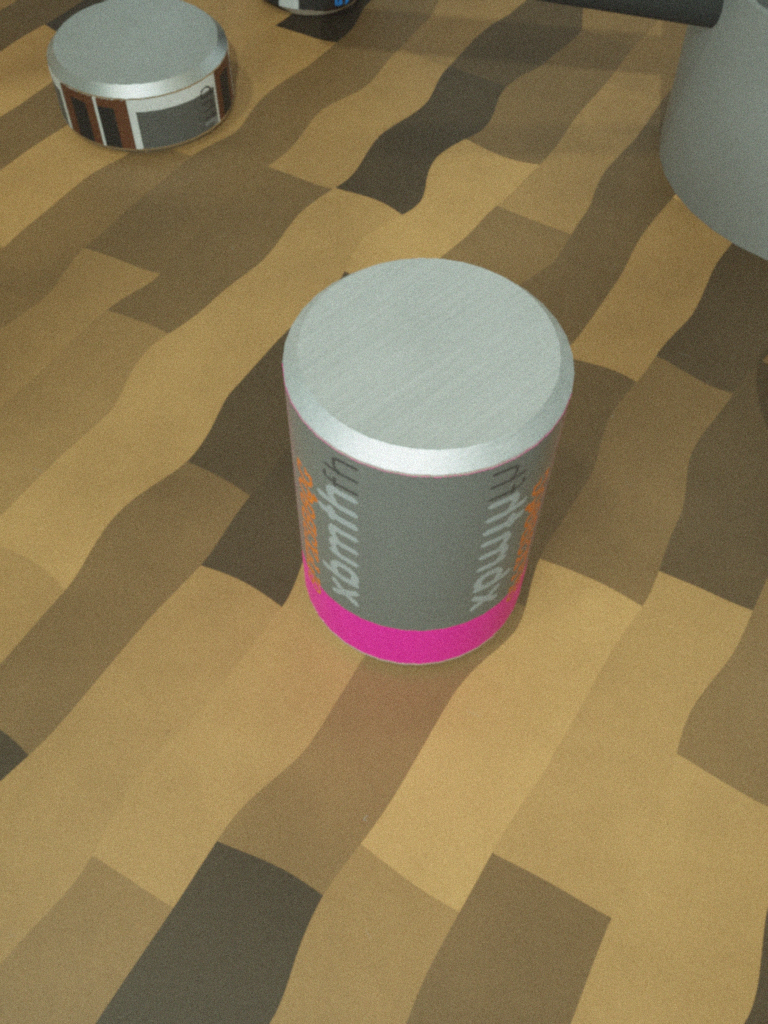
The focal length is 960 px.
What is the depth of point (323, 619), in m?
0.315
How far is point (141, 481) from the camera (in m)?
0.353
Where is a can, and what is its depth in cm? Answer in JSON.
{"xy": [141, 74], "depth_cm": 43.9}
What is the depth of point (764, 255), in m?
0.425
